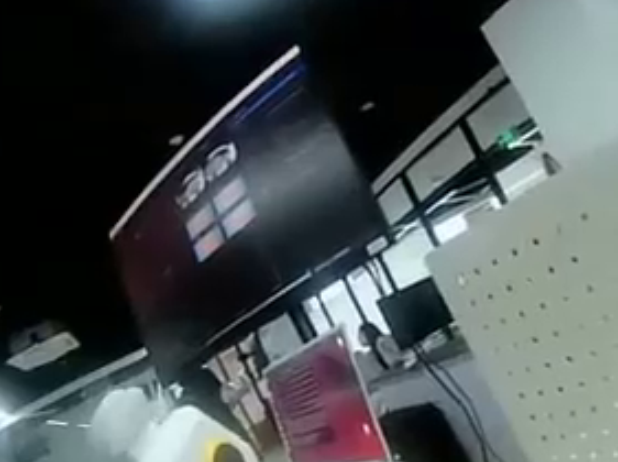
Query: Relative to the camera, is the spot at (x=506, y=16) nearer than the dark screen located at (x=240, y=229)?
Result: no
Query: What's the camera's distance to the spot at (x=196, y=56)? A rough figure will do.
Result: approximately 2.6 m
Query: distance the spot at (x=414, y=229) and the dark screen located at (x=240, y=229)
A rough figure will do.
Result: approximately 4.5 m
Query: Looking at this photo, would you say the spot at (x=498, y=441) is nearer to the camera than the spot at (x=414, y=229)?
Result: yes
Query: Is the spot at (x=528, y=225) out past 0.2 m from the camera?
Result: yes
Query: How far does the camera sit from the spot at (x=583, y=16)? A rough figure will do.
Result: approximately 2.3 m
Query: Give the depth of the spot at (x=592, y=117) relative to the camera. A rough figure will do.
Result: approximately 2.4 m
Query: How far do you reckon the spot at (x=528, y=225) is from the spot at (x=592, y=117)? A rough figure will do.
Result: approximately 2.6 m
